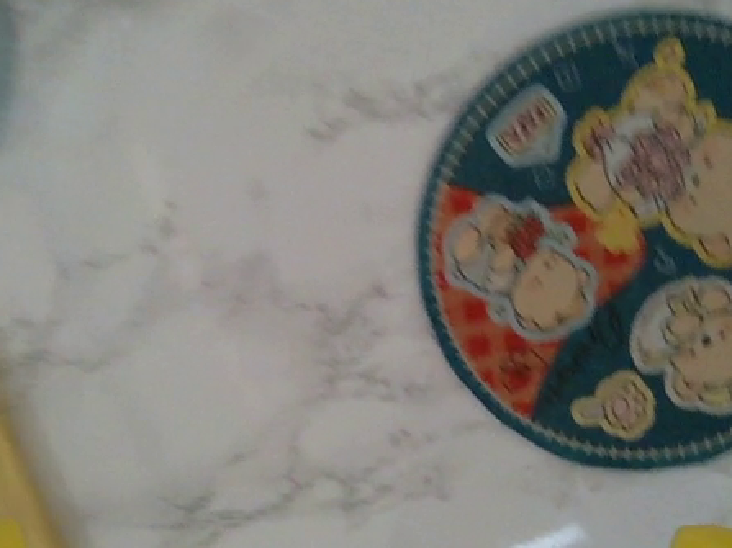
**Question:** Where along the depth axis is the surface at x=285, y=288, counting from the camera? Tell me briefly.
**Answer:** That's 26.5 cm.

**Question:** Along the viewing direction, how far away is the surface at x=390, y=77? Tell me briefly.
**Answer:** Roughly 26.4 cm.

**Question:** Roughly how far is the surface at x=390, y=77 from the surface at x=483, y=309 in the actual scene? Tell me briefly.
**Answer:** About 10.1 cm.

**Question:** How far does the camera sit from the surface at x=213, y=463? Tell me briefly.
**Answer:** Looks like 26.6 cm.

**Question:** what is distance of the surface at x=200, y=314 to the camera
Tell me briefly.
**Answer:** It's 26.6 cm away.

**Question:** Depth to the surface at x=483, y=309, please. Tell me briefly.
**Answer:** Close to 26.3 cm.

